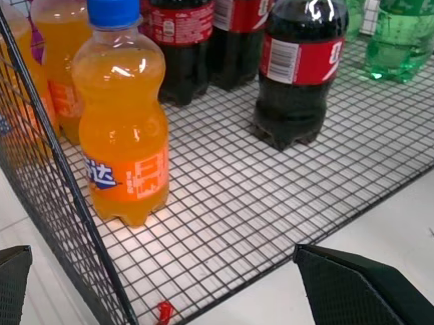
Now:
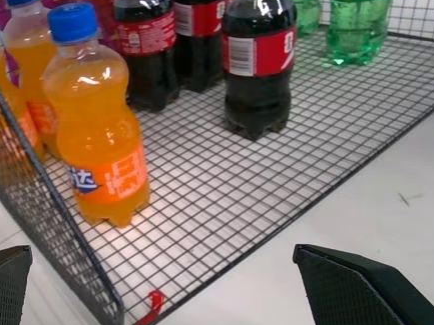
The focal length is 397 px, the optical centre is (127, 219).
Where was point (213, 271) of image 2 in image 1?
[227, 288]
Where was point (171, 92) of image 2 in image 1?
[199, 87]
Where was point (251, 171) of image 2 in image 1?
[274, 183]
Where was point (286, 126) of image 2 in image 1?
[315, 139]
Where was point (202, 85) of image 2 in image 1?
[232, 83]
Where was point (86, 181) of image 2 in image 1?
[105, 177]
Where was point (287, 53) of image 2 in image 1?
[331, 64]
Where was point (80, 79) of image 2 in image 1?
[114, 69]
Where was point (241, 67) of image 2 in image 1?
[280, 73]
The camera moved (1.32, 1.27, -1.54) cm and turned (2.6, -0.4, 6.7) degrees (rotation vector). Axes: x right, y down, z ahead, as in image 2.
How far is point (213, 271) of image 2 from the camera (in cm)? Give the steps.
In image 1: (227, 288)
Lens distortion: small
With the camera's turn undone = (227, 288) rotated by (-2.6, 0.4, -6.7) degrees = (239, 294)
Disparity in x = 239 - 213 = 26 px
Pixels from centre = 239 - 127 = 112 px
Depth = (focal length * move right - pixels from centre * move ahead) / disparity = (397 * 1.32 - 112 * (-1.54)) / 26 = (524.04 - (-172.48)) / 26 = 696.52 / 26 = 26.8 cm
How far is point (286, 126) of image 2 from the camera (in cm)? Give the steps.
In image 1: (315, 139)
Lens distortion: small
With the camera's turn undone = (315, 139) rotated by (-2.6, 0.4, -6.7) degrees = (307, 136)
Disparity in x = 307 - 286 = 21 px
Pixels from centre = 307 - 127 = 180 px
Depth = (focal length * move right - pixels from centre * move ahead) / disparity = (397 * 1.32 - 180 * (-1.54)) / 21 = (524.04 - (-277.2)) / 21 = 801.24 / 21 = 38.2 cm
